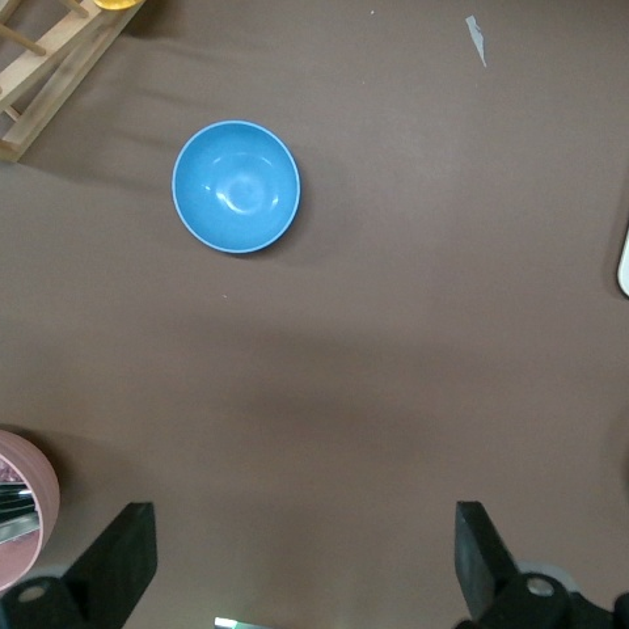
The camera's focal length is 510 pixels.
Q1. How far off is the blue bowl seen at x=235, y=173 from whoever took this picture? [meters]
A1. ~0.557 meters

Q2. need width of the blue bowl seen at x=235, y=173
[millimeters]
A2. ~134 millimeters

